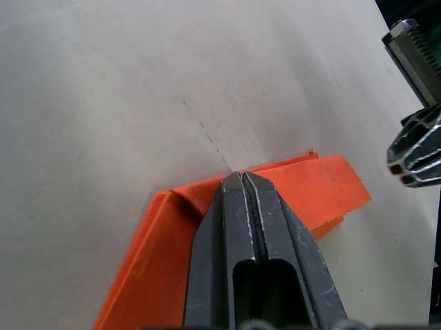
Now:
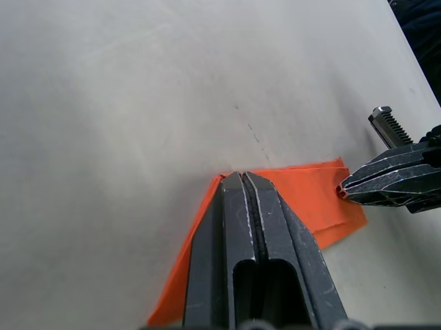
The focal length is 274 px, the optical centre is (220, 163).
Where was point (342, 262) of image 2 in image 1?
hidden
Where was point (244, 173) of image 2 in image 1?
on the gripper
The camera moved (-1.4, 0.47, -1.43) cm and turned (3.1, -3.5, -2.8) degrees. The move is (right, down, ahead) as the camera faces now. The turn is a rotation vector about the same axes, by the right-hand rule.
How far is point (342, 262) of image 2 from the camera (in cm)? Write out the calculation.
Match in image 1: hidden, so can't triangulate
Depth: about 12.9 cm
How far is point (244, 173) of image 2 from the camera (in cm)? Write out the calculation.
Match in image 1: it moves with the camera, so can't triangulate
Depth: about 8.2 cm
